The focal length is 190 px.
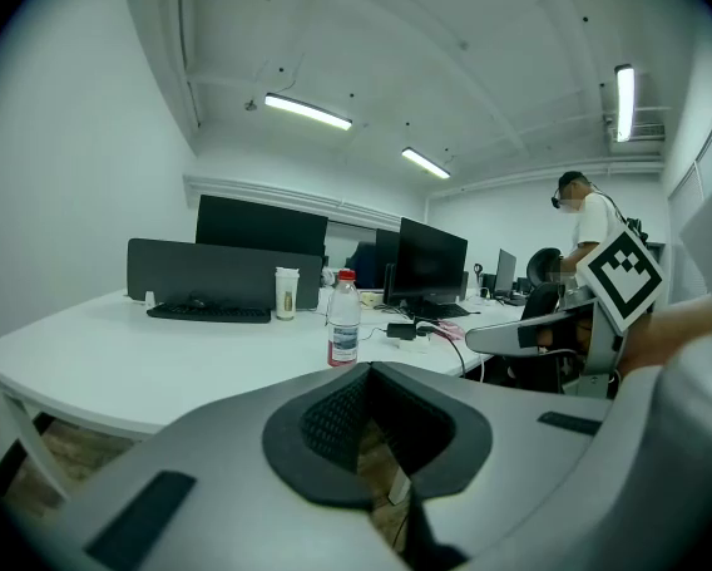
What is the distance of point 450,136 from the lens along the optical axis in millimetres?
2417

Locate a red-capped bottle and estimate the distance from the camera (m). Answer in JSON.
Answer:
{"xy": [342, 323], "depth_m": 0.348}

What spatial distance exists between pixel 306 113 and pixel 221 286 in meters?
2.376

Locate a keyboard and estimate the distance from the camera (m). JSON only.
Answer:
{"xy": [209, 315], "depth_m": 0.553}

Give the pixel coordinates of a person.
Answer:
(586, 225)

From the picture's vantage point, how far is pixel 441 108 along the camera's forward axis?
74.63 inches

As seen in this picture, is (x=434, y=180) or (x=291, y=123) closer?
(x=291, y=123)

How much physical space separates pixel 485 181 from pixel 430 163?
4.269 ft

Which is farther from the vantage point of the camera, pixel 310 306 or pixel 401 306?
pixel 401 306

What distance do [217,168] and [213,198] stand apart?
2.602 metres

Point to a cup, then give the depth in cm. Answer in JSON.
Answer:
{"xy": [286, 294], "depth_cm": 65.7}

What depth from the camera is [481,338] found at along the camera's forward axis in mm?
164

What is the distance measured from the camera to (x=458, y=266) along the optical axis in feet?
3.532

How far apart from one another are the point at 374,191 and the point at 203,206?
3.403 m

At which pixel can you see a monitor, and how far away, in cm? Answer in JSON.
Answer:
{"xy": [258, 224], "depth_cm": 77.7}

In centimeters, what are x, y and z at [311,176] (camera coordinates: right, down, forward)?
(-78.0, -186.4, 292.5)

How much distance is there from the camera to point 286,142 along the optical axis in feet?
8.574

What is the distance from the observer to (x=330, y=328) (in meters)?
0.361

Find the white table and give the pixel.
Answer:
(100, 358)

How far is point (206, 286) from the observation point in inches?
24.41

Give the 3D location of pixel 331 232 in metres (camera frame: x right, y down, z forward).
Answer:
(-0.461, -0.982, 3.441)

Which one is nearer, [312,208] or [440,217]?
[312,208]

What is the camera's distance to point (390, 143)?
9.308 feet
